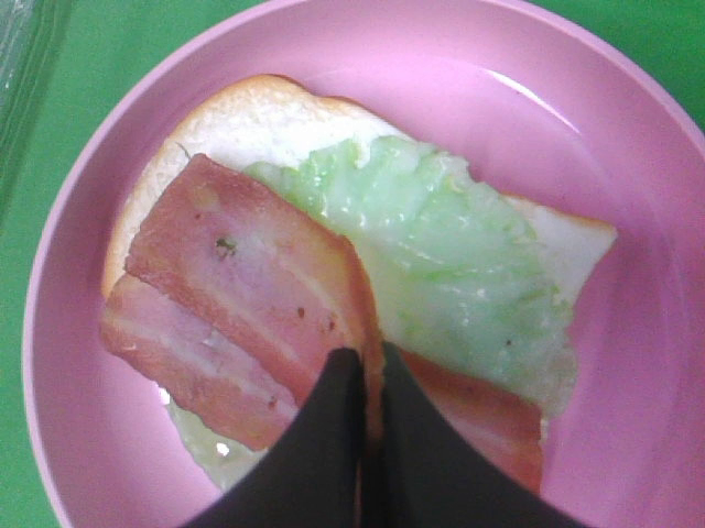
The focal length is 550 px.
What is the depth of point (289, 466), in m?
0.07
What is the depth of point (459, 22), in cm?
16.8
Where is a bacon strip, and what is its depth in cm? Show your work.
Pixel: (206, 373)
Edges: (171, 394), (218, 333)
Size in the image = √((218 − 171)² + (394 − 333)²) = 77 px
Actual size ≈ 2.2 cm
Distance = focal length × actual size / size in the image = 550 × 2.2 / 77 = 15.7 cm
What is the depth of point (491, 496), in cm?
6.6
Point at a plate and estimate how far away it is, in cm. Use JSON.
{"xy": [556, 121], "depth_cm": 17.2}
